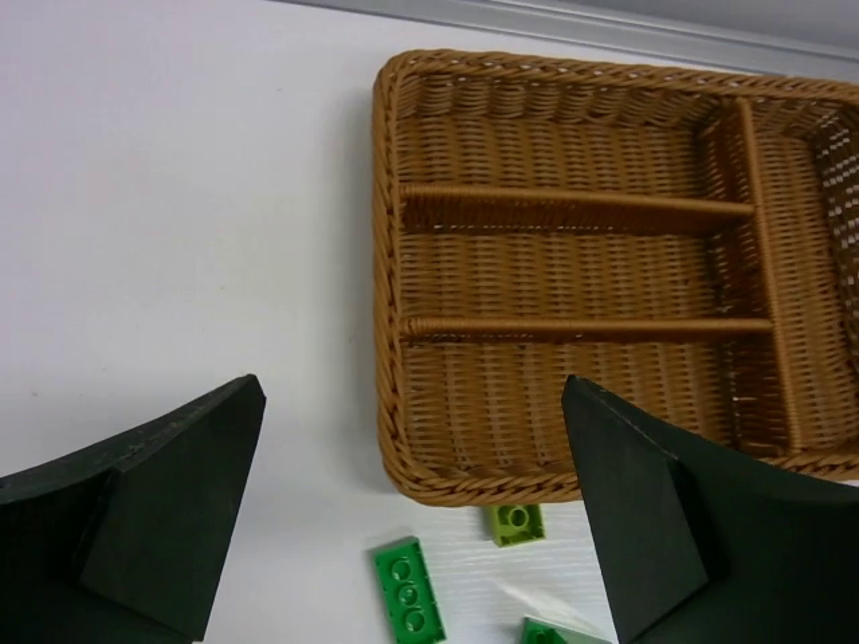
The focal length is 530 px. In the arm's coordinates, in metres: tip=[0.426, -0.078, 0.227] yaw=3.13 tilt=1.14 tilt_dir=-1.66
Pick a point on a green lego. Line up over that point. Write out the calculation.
Green lego: pixel (400, 566)
Spot straight below the gripper: (378, 425)
Offset right in the picture ≈ 0.020 m
Offset up in the picture ≈ -0.085 m
Picture right, in the arm's axes = (cos(yaw), sin(yaw)) = (cos(3.13), sin(3.13)) = (-1.000, 0.012)
Picture up, in the arm's axes = (-sin(yaw), cos(yaw)) = (-0.012, -1.000)
Move = offset right × picture right + offset up × picture up = 0.020 × (-1.000, 0.012) + (-0.085) × (-0.012, -1.000) = (-0.019, 0.085) m
Target = tip + move = (0.426, -0.078) + (-0.019, 0.085) = (0.407, 0.007) m
Distance to move = √((-0.019)² + 0.085²) = 0.087 m
Lined up before moving (within 0.02 m)? 0.087 ≥ 0.02, so no
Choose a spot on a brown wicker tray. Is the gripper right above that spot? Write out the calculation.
Brown wicker tray: pixel (636, 228)
Spot straight below the gripper: (378, 425)
Offset right in the picture ≈ 0.192 m
Offset up in the picture ≈ 0.148 m
Picture right, in the arm's axes = (cos(yaw), sin(yaw)) = (cos(3.13), sin(3.13)) = (-1.000, 0.012)
Picture up, in the arm's axes = (-sin(yaw), cos(yaw)) = (-0.012, -1.000)
Move = offset right × picture right + offset up × picture up = 0.192 × (-1.000, 0.012) + 0.148 × (-0.012, -1.000) = (-0.194, -0.146) m
Target = tip + move = (0.426, -0.078) + (-0.194, -0.146) = (0.232, -0.224) m
Distance to move = √((-0.194)² + (-0.146)²) = 0.243 m
Lined up (within 0.02 m)? 0.243 ≥ 0.02, so no
